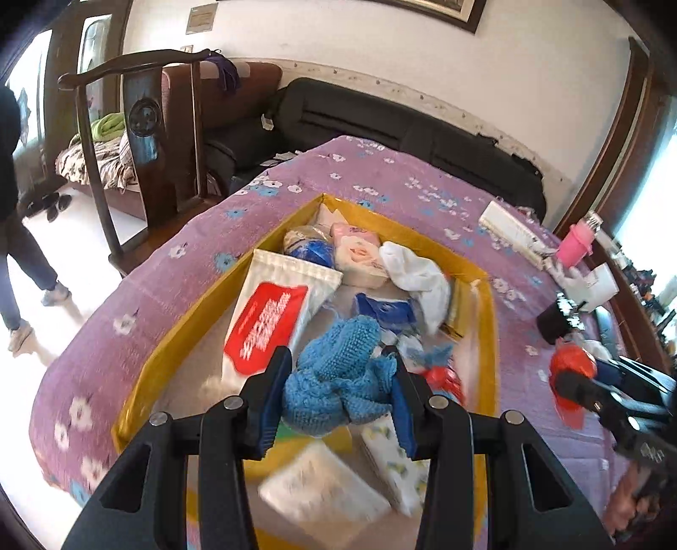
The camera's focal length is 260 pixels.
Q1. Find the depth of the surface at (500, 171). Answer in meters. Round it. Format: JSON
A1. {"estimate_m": 1.28}

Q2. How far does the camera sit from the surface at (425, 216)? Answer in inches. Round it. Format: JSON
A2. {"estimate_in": 17}

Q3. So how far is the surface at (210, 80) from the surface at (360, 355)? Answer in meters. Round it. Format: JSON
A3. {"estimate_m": 1.38}

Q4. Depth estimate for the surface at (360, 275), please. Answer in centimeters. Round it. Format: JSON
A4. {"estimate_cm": 25}

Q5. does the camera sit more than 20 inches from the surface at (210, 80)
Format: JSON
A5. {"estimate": true}

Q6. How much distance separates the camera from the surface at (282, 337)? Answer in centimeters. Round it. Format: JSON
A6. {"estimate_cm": 16}

